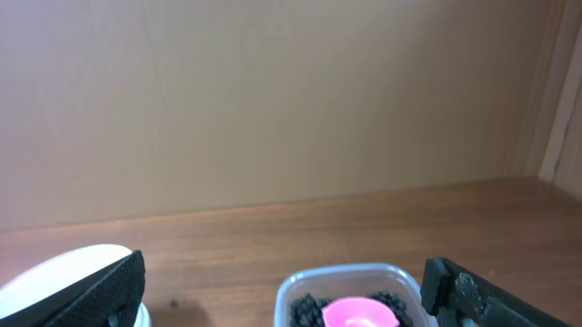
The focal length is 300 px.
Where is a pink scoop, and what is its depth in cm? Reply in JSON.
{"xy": [355, 312], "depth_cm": 32.8}
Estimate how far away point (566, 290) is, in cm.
38.1
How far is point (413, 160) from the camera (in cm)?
63.5
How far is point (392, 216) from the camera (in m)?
0.571
